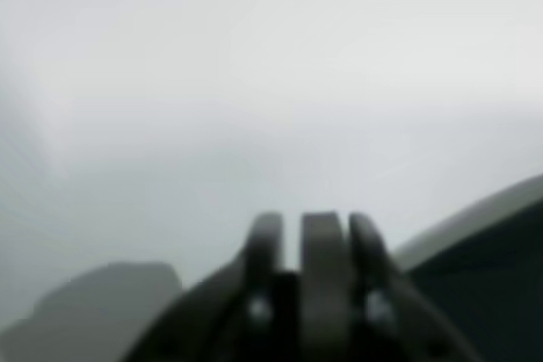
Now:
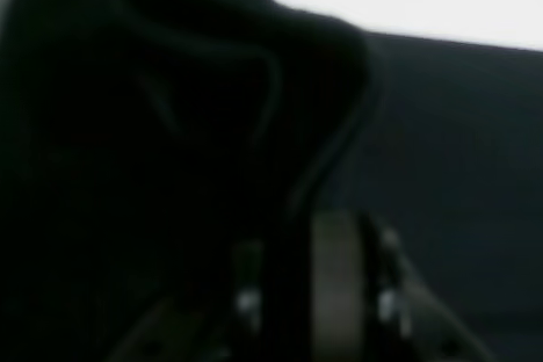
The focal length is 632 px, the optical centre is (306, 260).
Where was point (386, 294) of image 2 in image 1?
on the gripper
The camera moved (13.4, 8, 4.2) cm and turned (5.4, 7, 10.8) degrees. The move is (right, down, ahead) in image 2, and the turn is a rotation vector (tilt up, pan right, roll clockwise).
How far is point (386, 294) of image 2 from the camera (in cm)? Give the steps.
Match in image 1: it moves with the camera, so can't triangulate
Depth by eye: about 9.6 cm
